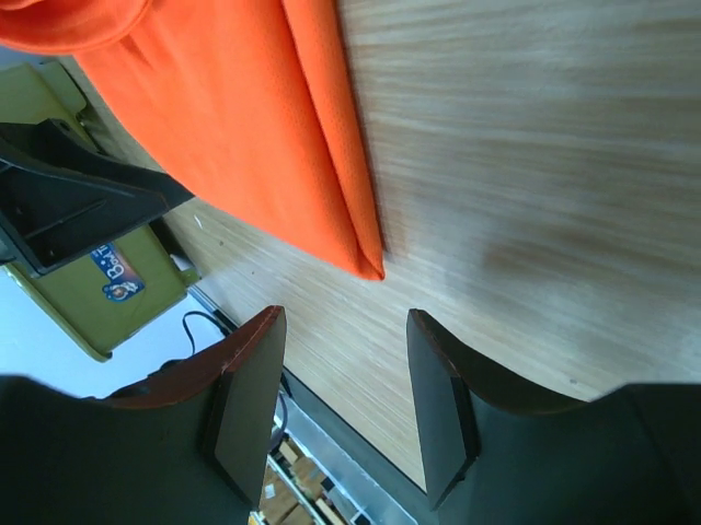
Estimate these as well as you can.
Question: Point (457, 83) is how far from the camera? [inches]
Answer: 4.0 in

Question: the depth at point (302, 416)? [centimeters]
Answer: 62.0 cm

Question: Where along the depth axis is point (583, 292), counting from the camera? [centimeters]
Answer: 11.1 cm

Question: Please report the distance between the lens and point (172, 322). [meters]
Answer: 0.844 m

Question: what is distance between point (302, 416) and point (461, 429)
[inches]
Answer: 23.1 in

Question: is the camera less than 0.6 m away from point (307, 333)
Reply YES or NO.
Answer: YES

